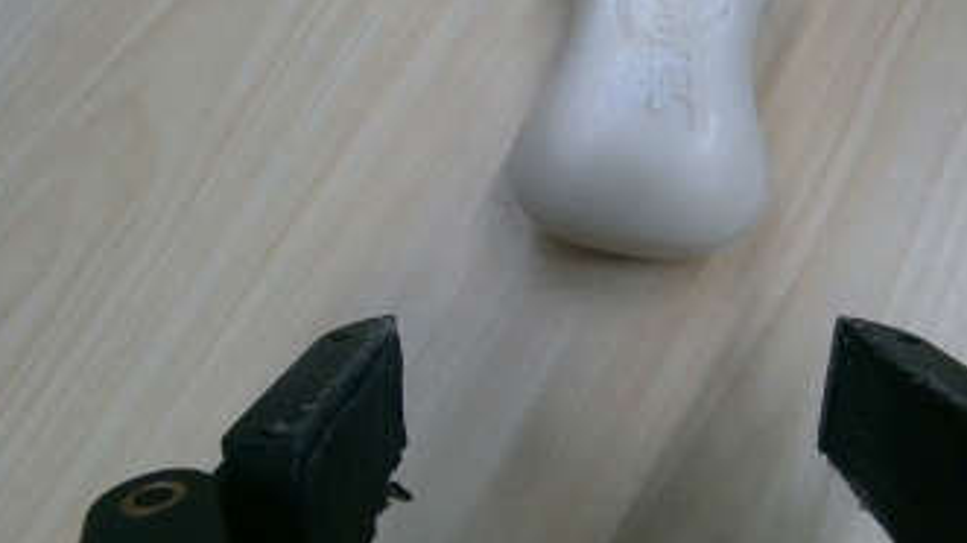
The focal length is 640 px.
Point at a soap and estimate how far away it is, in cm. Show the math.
Pixel: (650, 112)
Opposite edges: (537, 100), (758, 116)
Size in the image = √((758 - 537)² + (116 - 100)²) = 222 px
Real size ≈ 4.4 cm
Depth = focal length · real size / size in the image = 640 · 4.4 / 222 = 12.7 cm
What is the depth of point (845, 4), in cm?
15.6
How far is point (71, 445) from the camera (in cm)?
14.8
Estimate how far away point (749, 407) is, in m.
0.14
